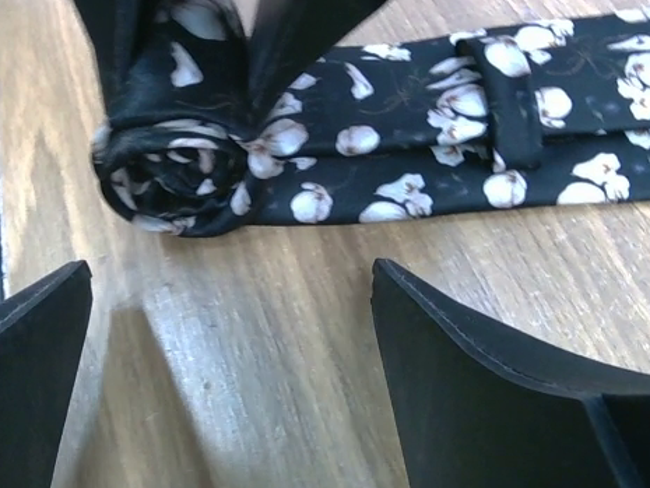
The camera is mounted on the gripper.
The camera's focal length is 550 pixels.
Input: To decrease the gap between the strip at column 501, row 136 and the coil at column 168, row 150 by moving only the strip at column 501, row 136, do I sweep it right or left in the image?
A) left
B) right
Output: A
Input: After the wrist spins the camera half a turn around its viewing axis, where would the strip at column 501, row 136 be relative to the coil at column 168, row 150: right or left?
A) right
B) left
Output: B
